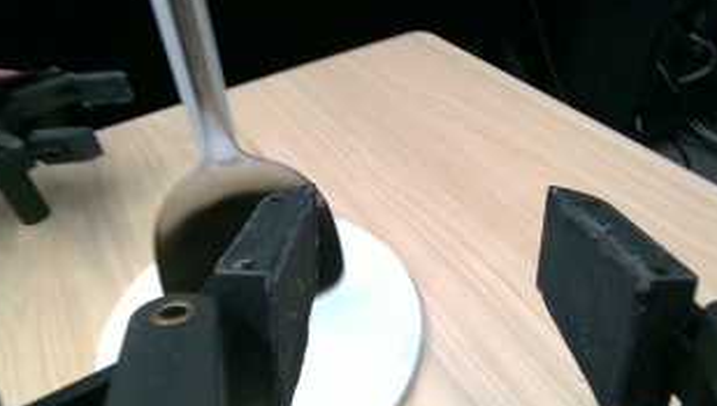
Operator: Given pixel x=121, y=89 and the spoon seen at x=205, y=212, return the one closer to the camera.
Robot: Going with the spoon seen at x=205, y=212.
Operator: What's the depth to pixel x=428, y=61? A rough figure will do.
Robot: Around 63 cm.
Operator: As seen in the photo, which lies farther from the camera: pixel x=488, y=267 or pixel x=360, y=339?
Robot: Pixel x=488, y=267, it's more distant.
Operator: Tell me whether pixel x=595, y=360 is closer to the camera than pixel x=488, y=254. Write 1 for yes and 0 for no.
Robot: 1
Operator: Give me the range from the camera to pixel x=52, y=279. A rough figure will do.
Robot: The camera is 40 cm from pixel x=52, y=279.
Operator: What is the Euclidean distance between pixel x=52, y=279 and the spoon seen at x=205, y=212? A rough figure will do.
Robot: Approximately 24 cm.
